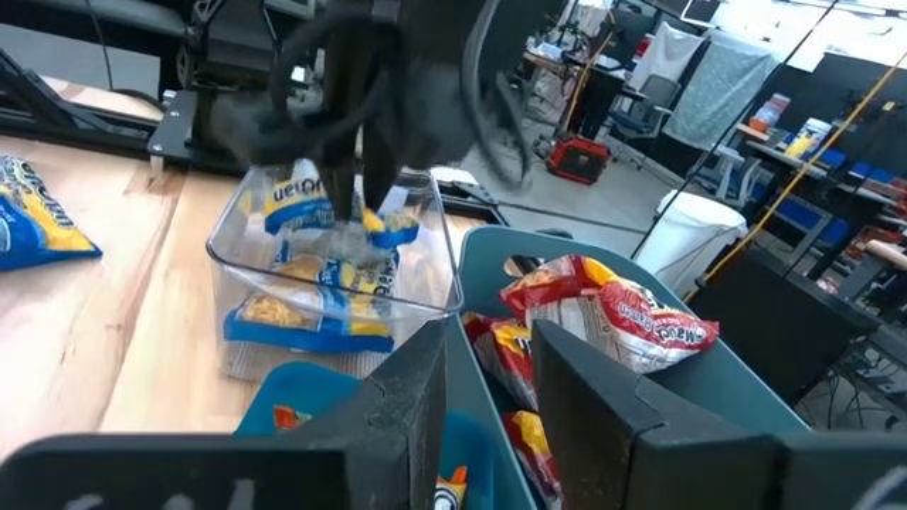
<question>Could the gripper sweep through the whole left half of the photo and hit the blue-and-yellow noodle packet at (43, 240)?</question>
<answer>Yes</answer>
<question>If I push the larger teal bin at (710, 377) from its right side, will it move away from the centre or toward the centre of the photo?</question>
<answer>Toward the centre</answer>
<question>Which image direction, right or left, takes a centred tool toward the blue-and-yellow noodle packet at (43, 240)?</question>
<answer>Left</answer>
